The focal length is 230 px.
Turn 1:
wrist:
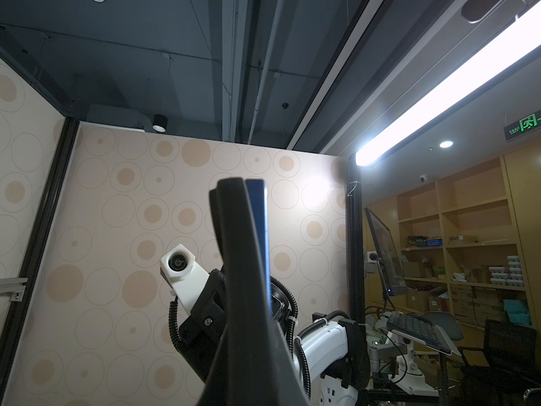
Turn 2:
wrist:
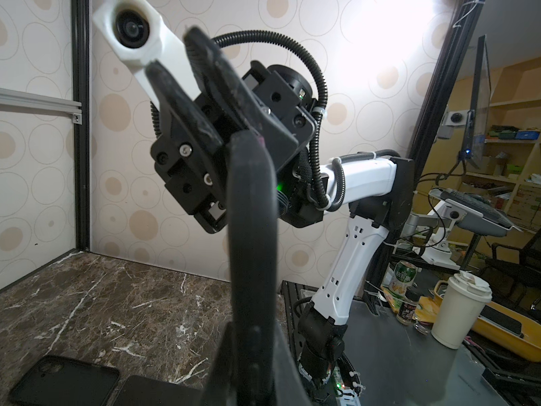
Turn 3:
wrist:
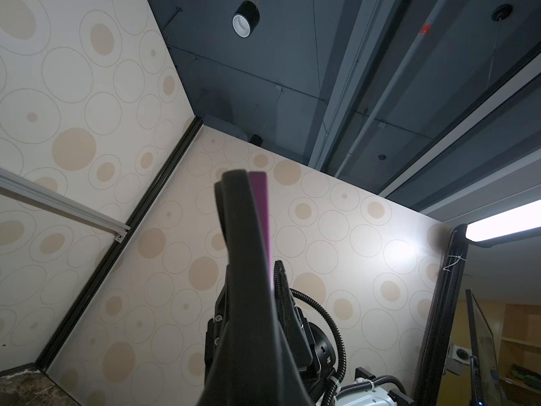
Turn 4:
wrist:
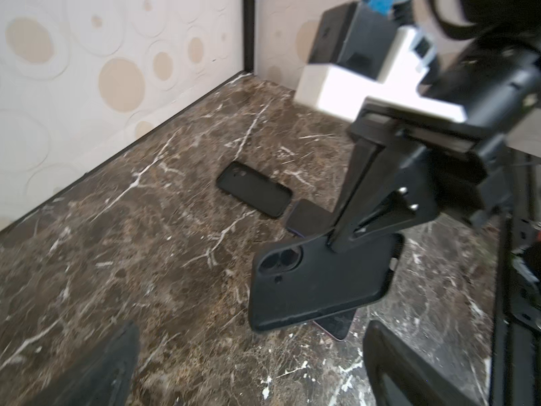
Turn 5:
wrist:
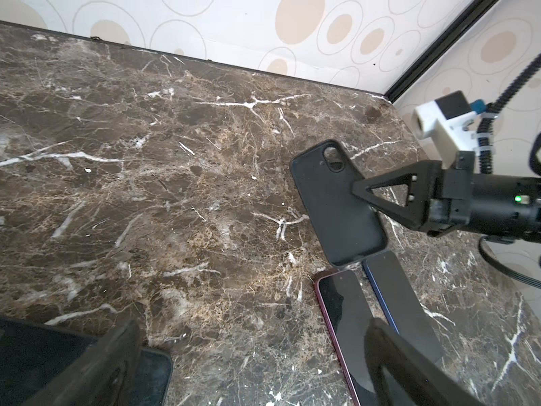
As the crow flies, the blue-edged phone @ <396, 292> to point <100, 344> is 37.7 centimeters.
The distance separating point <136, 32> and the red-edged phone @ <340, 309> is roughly 51.3 centimeters.
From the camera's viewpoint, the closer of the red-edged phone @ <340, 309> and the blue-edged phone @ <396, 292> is the red-edged phone.
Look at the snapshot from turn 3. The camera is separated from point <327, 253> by 78.2 centimeters.
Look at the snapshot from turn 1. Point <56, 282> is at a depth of 63.0 centimeters.
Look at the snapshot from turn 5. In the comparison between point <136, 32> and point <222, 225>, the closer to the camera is point <222, 225>.
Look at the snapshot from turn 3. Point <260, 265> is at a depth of 6.6 centimeters.
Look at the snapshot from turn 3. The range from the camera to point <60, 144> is 48.9 centimeters.
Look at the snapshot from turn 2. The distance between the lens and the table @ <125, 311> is 52.7 centimeters.
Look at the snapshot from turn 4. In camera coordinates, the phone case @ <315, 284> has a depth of 19.7 centimeters.
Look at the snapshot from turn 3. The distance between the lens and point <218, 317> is 22.4 centimeters.
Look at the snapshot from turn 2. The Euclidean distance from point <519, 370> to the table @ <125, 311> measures 133.3 centimeters.
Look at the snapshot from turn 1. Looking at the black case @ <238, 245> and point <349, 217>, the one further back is point <349, 217>.
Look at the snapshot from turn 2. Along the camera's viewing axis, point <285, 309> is 67.8 centimeters out.
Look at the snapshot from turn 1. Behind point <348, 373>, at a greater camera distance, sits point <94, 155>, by 28.6 centimeters.
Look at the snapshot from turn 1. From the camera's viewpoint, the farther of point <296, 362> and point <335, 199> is point <335, 199>.
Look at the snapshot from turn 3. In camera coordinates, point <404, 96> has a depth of 259.6 centimeters.
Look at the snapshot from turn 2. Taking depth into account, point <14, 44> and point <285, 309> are 90.7 centimeters apart.
